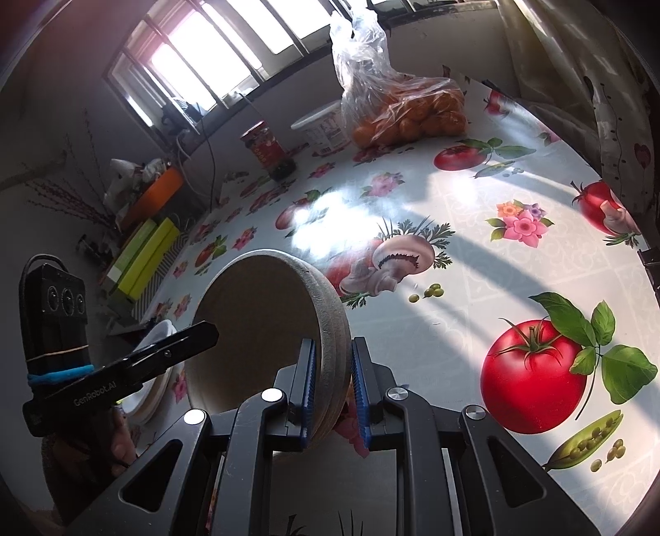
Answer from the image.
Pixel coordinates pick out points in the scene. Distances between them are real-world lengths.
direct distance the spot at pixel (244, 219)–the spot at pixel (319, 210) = 22 cm
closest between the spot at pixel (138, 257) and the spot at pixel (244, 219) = the spot at pixel (244, 219)
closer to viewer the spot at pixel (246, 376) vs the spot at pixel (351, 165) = the spot at pixel (246, 376)
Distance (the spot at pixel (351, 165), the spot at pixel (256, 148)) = 23 cm
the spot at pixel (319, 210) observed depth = 33 cm
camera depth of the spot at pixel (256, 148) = 47 cm
